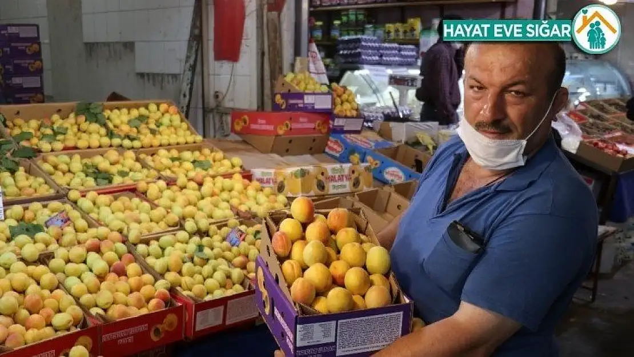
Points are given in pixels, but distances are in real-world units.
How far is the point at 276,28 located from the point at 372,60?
2.07 meters

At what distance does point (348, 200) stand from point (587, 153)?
352 centimetres

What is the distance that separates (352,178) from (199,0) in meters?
3.04

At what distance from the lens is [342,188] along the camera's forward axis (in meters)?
4.03

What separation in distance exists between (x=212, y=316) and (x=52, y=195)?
4.84 feet

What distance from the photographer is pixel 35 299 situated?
2182 millimetres

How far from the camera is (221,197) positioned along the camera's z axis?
3.58 m

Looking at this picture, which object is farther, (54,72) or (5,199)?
(54,72)

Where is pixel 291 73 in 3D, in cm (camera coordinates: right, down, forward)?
(-23, -95, 521)

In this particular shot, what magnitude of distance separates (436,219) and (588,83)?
743 cm

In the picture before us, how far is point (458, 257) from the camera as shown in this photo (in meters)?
1.50

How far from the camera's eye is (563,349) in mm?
4305

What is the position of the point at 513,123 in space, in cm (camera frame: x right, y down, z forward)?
(52, -15, 153)

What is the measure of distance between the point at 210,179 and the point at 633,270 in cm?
474

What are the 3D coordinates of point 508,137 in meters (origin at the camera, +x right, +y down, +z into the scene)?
(0.51, -0.11, 1.55)

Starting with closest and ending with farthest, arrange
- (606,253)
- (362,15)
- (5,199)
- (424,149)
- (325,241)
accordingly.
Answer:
(325,241), (5,199), (424,149), (606,253), (362,15)

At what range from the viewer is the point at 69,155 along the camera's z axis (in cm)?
384

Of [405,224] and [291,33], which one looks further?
[291,33]

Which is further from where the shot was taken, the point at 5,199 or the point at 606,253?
the point at 606,253

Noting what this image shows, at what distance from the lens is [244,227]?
10.3 ft

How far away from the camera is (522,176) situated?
60.7 inches

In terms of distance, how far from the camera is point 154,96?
22.6ft

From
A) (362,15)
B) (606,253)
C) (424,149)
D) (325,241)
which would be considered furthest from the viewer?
(362,15)
